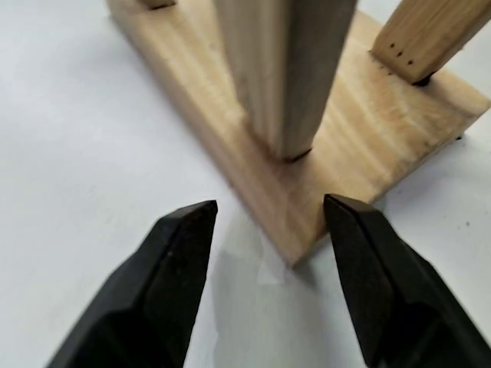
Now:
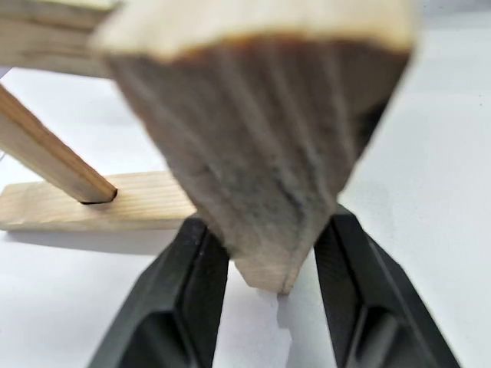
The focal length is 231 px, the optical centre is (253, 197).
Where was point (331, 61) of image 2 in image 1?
moved
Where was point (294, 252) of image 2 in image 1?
moved
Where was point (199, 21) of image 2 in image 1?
out of view
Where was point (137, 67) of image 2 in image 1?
moved
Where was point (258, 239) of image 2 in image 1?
moved
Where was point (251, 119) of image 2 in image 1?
moved
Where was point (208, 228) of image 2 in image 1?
on the gripper
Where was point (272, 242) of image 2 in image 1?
moved
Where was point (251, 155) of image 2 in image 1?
moved
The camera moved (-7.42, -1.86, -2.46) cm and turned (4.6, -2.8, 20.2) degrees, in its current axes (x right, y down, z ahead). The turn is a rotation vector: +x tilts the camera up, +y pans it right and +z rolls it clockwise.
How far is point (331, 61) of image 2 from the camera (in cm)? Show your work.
Match in image 1: it moved, so can't triangulate
Depth ≈ 3.2 cm
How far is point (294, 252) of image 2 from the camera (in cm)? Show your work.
Match in image 1: it moved, so can't triangulate
Depth ≈ 7.2 cm
